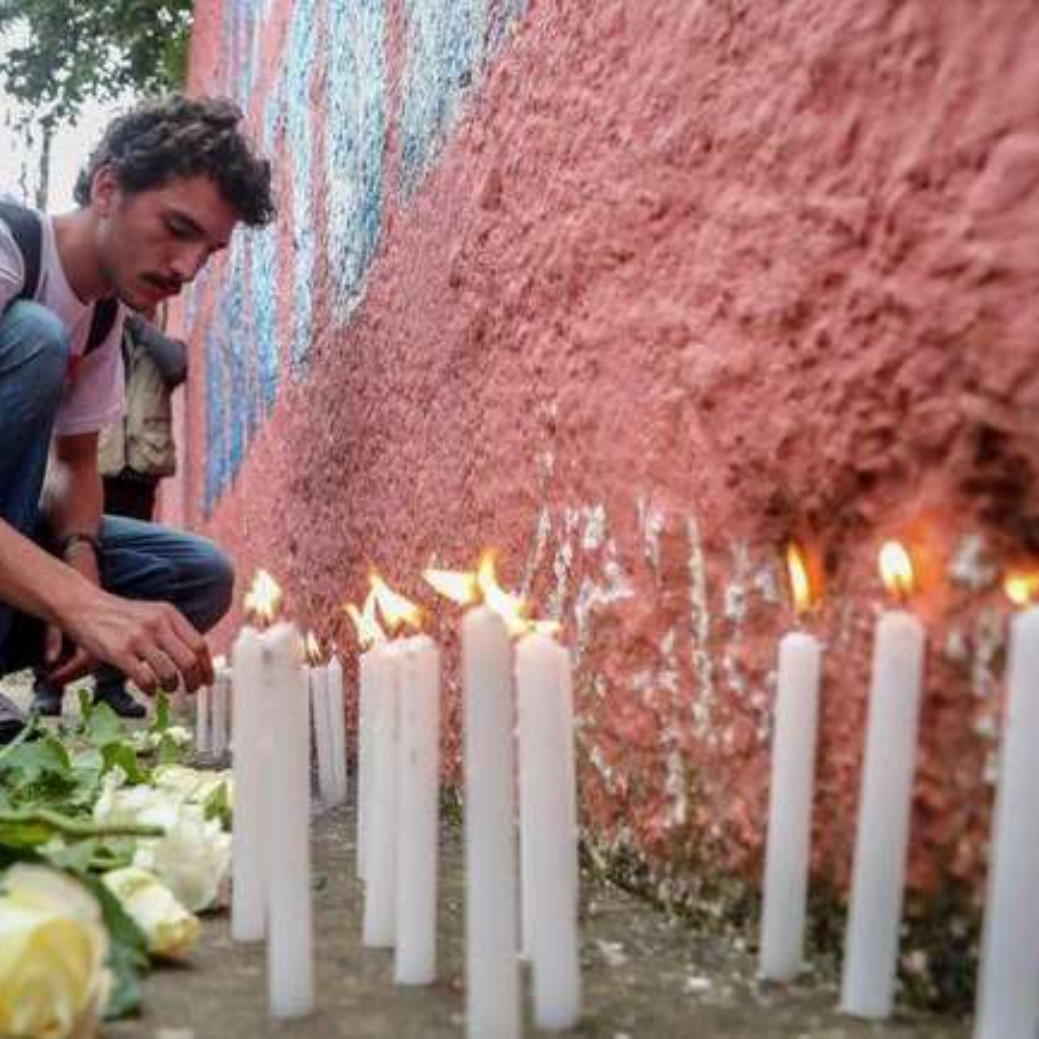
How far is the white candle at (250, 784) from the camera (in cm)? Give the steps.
Opposite edges: (254, 628), (252, 942)
True size ≈ 21.8 cm
Size in pixels = √((254 − 252)² + (942 − 628)²) = 314 px
Focal length ≈ 1430 px
Depth = focal length × true size ÷ size in pixels = 1430 × 21.8 ÷ 314 = 99.3 cm
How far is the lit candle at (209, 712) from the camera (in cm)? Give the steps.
Opposite edges: (222, 663), (222, 761)
True size ≈ 18.1 cm
Size in pixels = 761 − 663 = 98 px
Depth = focal length × true size ÷ size in pixels = 1430 × 18.1 ÷ 98 = 264.1 cm
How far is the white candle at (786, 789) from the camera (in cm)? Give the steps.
Opposite edges: (803, 553), (775, 981)
True size ≈ 28.5 cm
Size in pixels = √((803 − 775)² + (981 − 553)²) = 429 px
Depth = focal length × true size ÷ size in pixels = 1430 × 28.5 ÷ 429 = 95.0 cm
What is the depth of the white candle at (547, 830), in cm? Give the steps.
Opposite edges: (542, 628), (553, 1031)
True size ≈ 24.5 cm
Size in pixels = √((553 − 542)² + (1031 − 628)²) = 403 px
Depth = focal length × true size ÷ size in pixels = 1430 × 24.5 ÷ 403 = 86.9 cm
